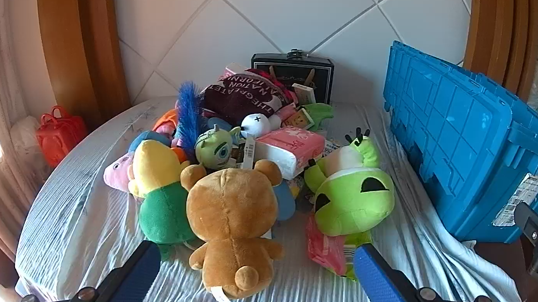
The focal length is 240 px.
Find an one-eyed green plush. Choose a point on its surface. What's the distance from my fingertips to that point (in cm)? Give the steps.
Where the fingertips would meet: at (254, 236), depth ≈ 13.1 cm
One-eyed green plush: at (215, 148), depth ≈ 36.8 cm
Ahead = object depth - fingertip depth = 36.8 - 13.1 = 23.7 cm
Right of the fingertips ≈ -6.0 cm
Down from the fingertips ≈ -7.4 cm
Total distance = √(ahead² + right² + down²) = √(23.7² + (-6.0)² + (-7.4)²) = 25.5 cm
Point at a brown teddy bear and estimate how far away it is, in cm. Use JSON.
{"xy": [231, 224], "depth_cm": 27.7}
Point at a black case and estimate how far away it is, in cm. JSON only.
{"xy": [293, 69], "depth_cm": 69.6}
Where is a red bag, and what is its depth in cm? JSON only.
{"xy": [58, 133], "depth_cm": 69.2}
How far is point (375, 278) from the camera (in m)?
0.084
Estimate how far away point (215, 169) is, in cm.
38.5
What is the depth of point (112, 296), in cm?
6.5
